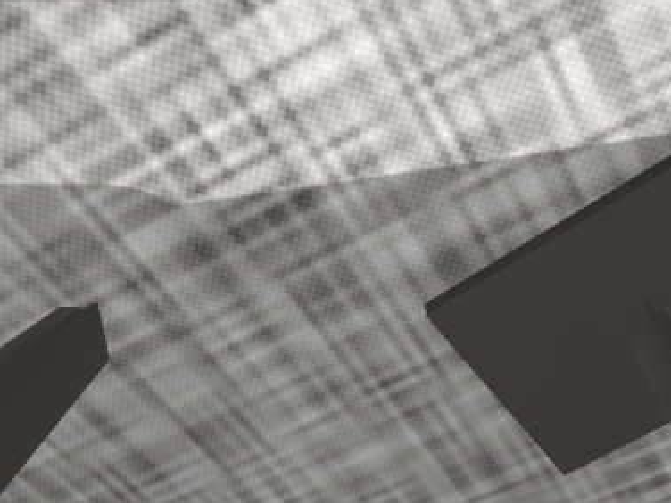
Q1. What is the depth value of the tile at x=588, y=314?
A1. 16.6 cm

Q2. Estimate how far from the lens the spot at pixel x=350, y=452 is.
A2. 20.7 cm

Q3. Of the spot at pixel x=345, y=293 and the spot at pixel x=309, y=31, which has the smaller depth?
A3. the spot at pixel x=309, y=31

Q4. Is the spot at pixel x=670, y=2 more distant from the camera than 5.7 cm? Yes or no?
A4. yes

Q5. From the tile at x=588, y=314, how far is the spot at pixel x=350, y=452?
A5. 8.9 cm

